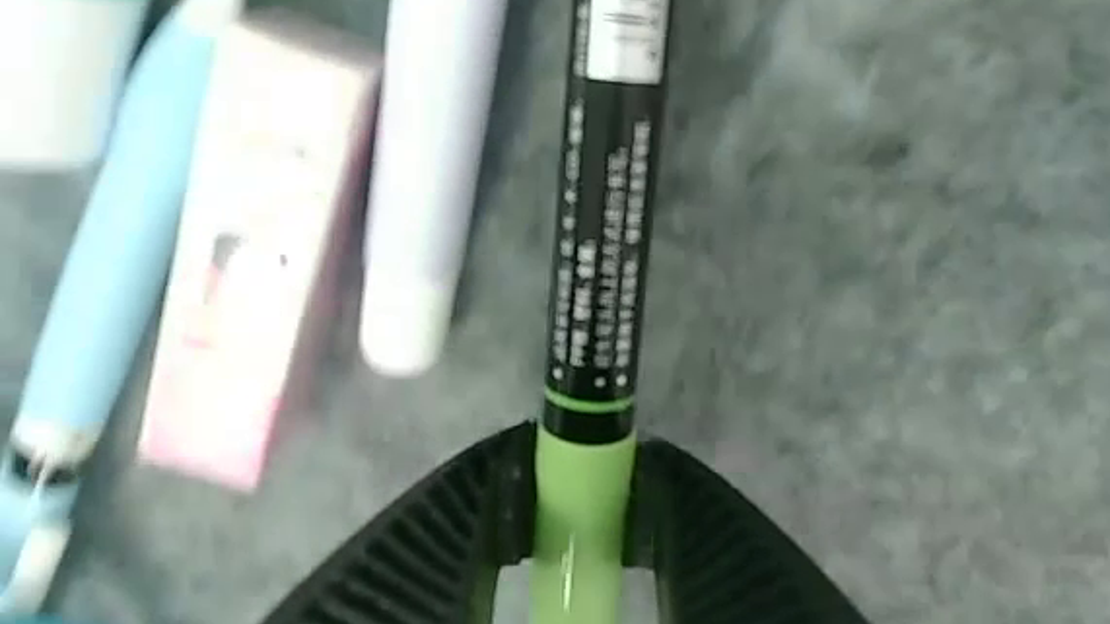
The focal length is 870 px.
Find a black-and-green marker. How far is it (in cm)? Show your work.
Position in the image: (605, 181)
Edges: (550, 274), (643, 282)
Apparent size = √((643 − 550)² + (282 − 274)²) = 93 px
Real size ≈ 1.2 cm
Depth = focal length × real size / apparent size = 870 × 1.2 / 93 = 11.2 cm
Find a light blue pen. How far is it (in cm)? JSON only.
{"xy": [119, 238], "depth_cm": 11.3}
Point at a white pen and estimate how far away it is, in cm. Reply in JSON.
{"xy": [453, 86], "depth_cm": 10.4}
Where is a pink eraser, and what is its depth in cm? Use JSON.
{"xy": [243, 238], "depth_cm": 10.7}
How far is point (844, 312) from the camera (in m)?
0.124
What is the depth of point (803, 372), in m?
0.128
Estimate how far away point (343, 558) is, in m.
0.100
